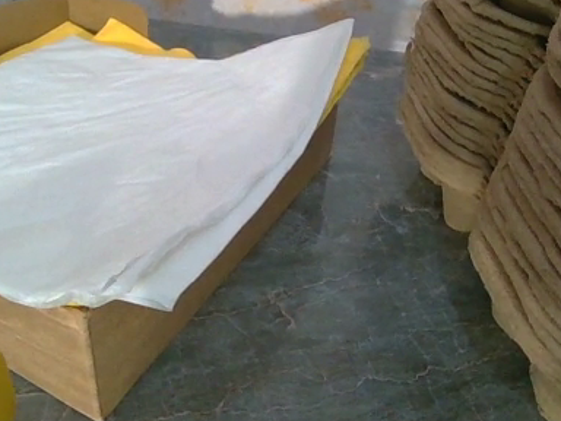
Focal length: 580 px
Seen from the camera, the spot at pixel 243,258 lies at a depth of 0.272 meters.
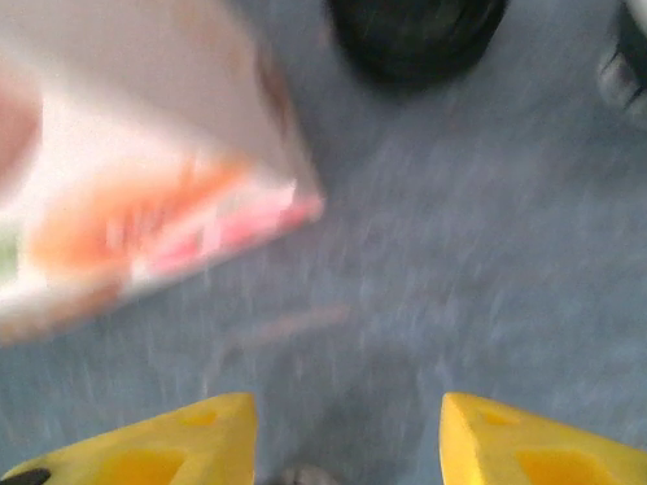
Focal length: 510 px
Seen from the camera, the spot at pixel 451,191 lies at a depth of 0.276 meters.
